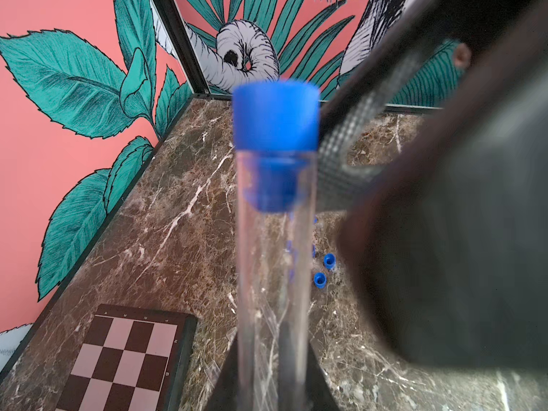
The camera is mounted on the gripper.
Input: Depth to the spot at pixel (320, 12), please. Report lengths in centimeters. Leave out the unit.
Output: 44.3
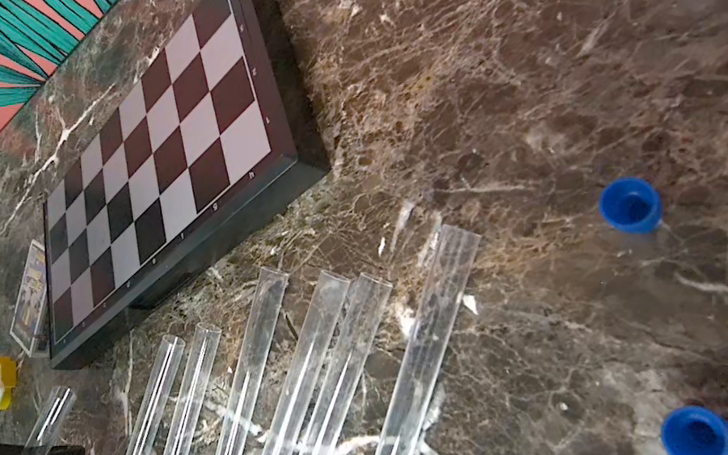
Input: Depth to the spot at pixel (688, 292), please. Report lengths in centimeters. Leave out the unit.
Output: 19.4
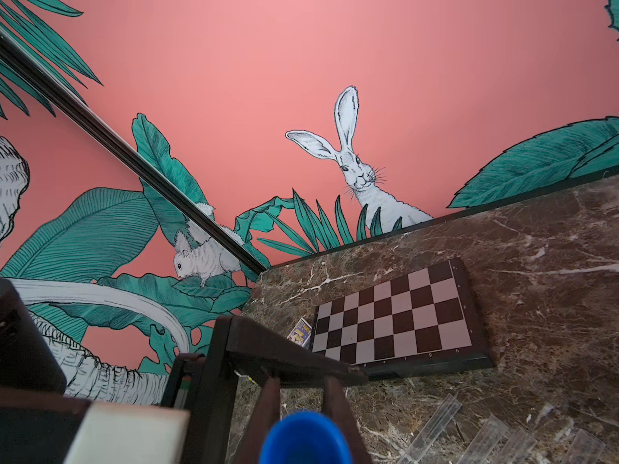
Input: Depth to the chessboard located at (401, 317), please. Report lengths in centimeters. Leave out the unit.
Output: 39.6
